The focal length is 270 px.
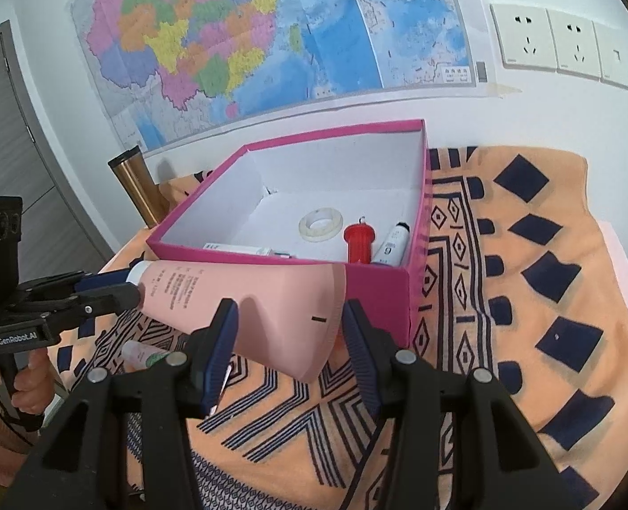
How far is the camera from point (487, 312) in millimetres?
209

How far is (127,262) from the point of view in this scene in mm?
474

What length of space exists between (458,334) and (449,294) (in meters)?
0.044

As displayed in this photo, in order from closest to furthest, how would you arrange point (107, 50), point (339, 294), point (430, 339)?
point (339, 294), point (430, 339), point (107, 50)

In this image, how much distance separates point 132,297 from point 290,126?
1.211 ft

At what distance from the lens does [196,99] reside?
44.2 cm

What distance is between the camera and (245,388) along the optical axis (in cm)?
22.8

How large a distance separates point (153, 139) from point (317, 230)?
539mm

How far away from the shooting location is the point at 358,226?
296 mm

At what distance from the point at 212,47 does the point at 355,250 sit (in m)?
0.413

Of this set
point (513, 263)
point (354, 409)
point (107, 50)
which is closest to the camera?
point (354, 409)

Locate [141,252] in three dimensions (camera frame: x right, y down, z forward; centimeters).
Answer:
(-35.5, -0.1, 48.6)

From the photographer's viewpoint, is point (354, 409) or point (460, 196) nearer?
point (354, 409)

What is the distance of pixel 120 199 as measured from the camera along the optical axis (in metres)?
0.909

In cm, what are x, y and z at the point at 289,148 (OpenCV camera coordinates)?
(-3.6, -16.2, 39.5)

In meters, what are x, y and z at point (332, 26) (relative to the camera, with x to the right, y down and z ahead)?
(0.034, -0.304, 0.273)

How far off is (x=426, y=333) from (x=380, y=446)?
10.4 cm

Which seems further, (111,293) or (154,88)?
(154,88)

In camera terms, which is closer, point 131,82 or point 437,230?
point 437,230

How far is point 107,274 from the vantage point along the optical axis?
176 mm

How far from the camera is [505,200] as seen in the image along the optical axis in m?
0.295

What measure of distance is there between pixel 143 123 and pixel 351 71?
21.63 inches

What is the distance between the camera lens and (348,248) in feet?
0.984
